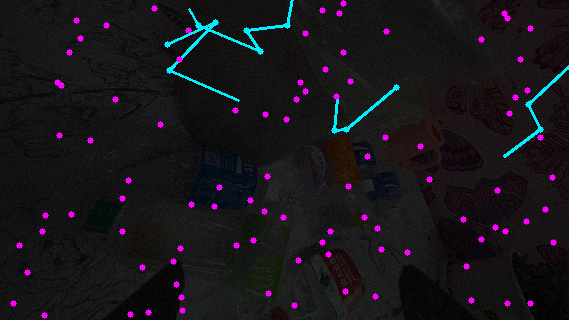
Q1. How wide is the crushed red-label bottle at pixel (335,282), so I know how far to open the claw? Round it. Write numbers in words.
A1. Six centimetres.

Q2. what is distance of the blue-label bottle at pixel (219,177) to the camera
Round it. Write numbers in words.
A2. Twenty-four centimetres.

